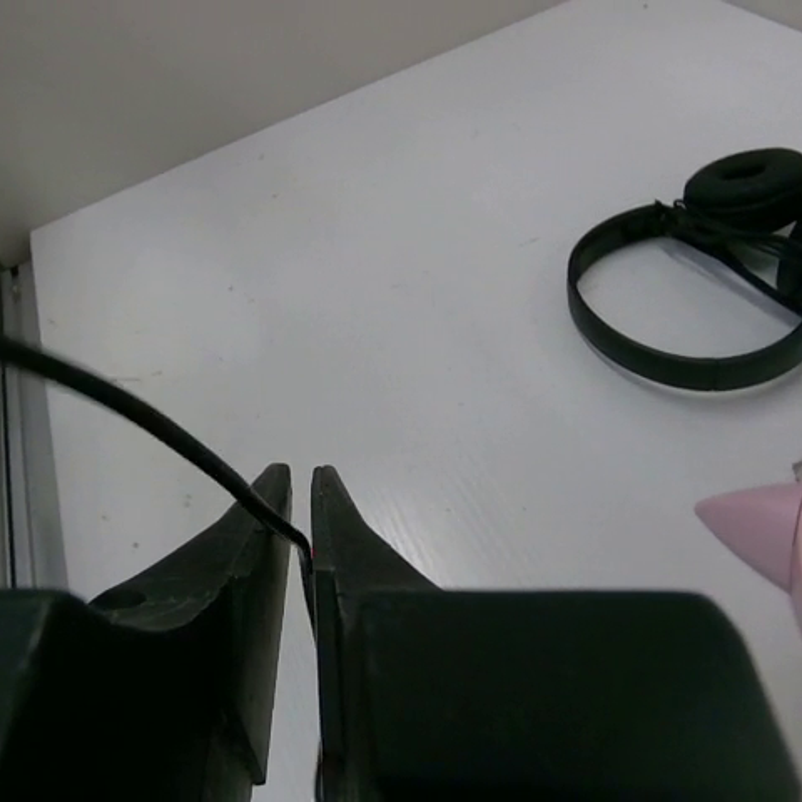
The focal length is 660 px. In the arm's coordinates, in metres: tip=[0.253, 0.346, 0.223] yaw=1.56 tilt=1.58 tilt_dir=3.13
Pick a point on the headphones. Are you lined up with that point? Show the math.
Headphones: at (751, 192)
Where the gripper would land if it went straight down: (414, 720)
Gap right in the image ≈ 0.228 m
Gap up in the image ≈ 0.260 m
Image right, in the arm's axes = (cos(yaw), sin(yaw)) = (cos(1.56), sin(1.56)) = (0.011, 1.000)
Image up, in the arm's axes = (-sin(yaw), cos(yaw)) = (-1.000, 0.011)
Move = gap right × image right + gap up × image up = 0.228 × (0.011, 1.000) + 0.260 × (-1.000, 0.011) = (-0.257, 0.231) m
New position = tip + move = (0.253, 0.346) + (-0.257, 0.231) = (-0.004, 0.577) m
Length of the move = √((-0.257)² + 0.231²) = 0.346 m
Lined up (within 0.02 m)? 0.346 ≥ 0.02, so no
